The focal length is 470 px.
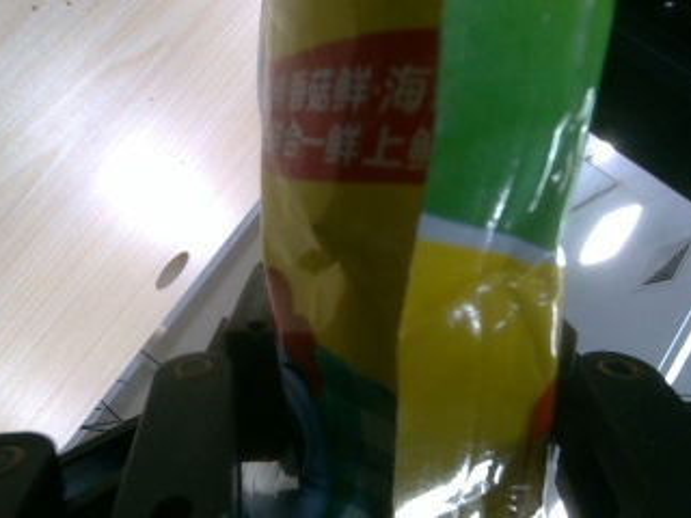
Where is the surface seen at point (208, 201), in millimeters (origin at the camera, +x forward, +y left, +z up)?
(477, 140, 59)

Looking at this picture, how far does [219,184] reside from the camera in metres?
0.474

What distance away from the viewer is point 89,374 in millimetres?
486

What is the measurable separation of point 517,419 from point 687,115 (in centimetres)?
134.3

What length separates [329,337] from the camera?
6.4 centimetres

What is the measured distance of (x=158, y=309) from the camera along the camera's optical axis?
550 mm

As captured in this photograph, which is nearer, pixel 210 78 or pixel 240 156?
pixel 210 78

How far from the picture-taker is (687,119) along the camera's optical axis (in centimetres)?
111.1

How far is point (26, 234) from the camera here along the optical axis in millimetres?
272

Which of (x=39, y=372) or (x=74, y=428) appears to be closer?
(x=39, y=372)

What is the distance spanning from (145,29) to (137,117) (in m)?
0.059

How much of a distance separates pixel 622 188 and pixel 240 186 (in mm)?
2380

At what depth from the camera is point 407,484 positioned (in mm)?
64

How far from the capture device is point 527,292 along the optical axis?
63 mm

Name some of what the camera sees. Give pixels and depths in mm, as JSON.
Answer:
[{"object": "pouch", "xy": [417, 249], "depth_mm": 58}]

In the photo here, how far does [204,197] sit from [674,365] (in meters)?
1.997

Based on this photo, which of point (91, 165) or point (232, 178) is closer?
point (91, 165)

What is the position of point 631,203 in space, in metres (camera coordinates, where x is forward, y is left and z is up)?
(2.288, -1.380, 0.266)
